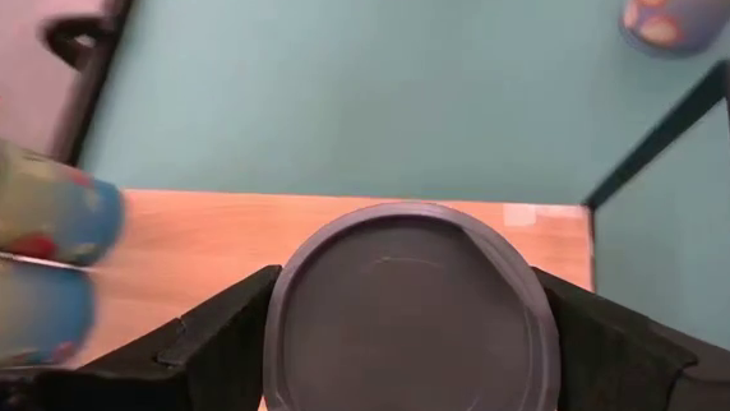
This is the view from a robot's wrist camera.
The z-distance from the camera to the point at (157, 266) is 11.4 inches.
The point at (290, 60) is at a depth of 14.5 inches.
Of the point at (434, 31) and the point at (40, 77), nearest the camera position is the point at (434, 31).
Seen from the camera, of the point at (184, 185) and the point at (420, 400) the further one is the point at (184, 185).
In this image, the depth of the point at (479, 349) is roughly 3.5 inches.
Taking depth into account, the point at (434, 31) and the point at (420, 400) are 12.7 inches apart.
